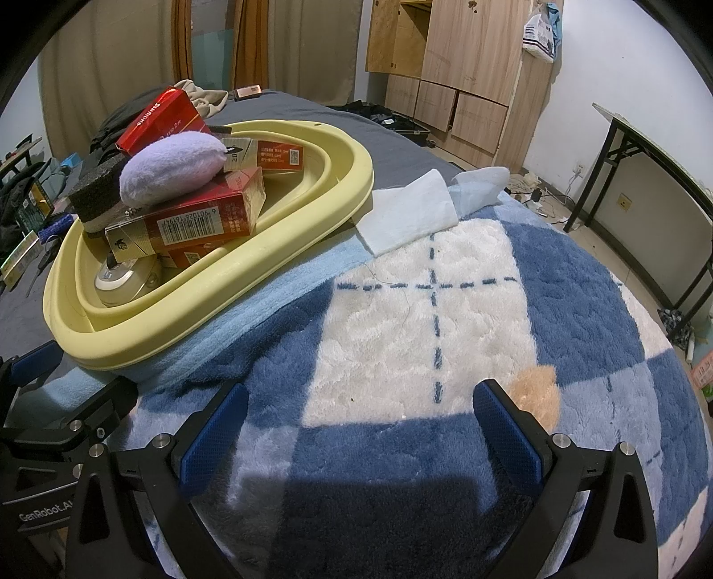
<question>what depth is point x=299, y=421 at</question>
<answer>approx. 3.4 in</answer>
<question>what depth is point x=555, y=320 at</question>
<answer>approx. 4.3 in</answer>
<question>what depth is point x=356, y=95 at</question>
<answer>approx. 65.6 in</answer>
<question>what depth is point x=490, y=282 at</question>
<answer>approx. 5.0 in</answer>
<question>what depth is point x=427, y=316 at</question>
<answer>approx. 4.6 in</answer>
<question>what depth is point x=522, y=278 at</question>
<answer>approx. 5.1 in</answer>
